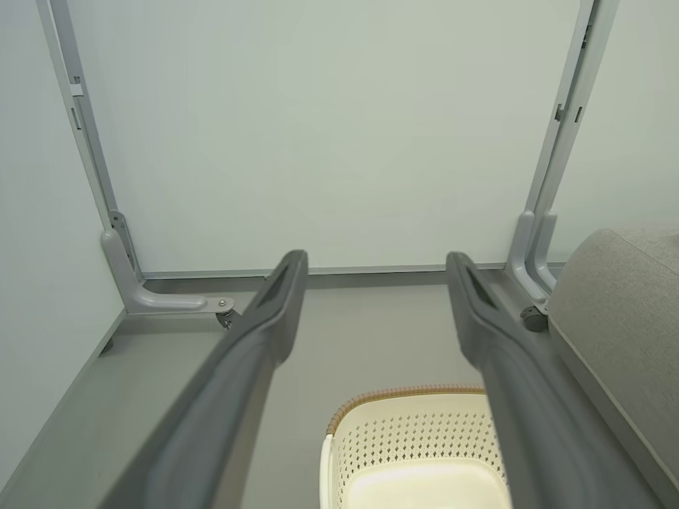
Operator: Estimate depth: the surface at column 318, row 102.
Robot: 688 millimeters.
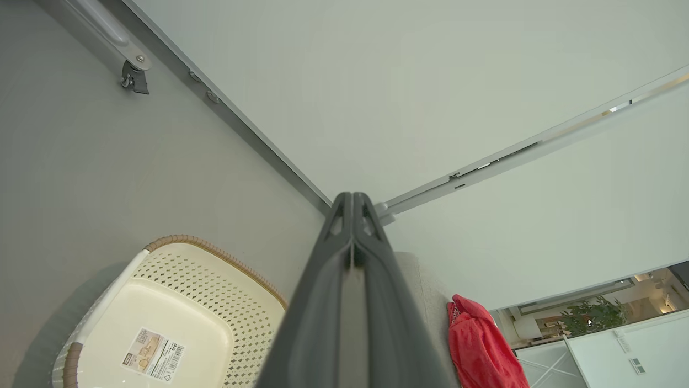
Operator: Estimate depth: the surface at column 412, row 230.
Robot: 1033 millimeters.
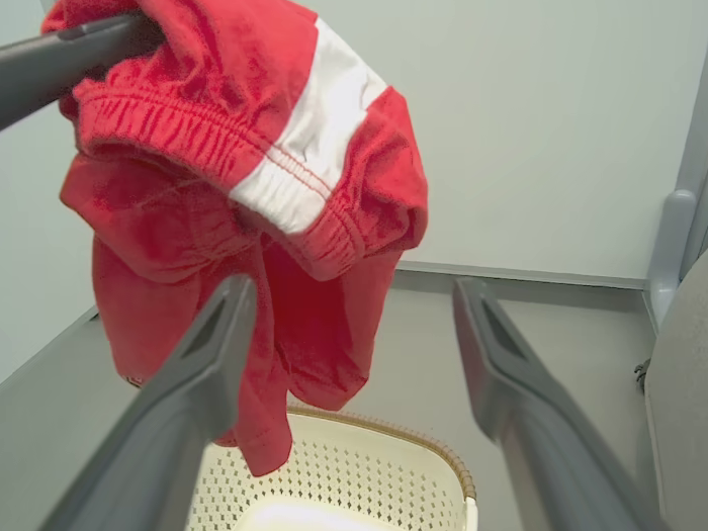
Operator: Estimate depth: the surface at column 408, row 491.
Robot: 529 millimeters.
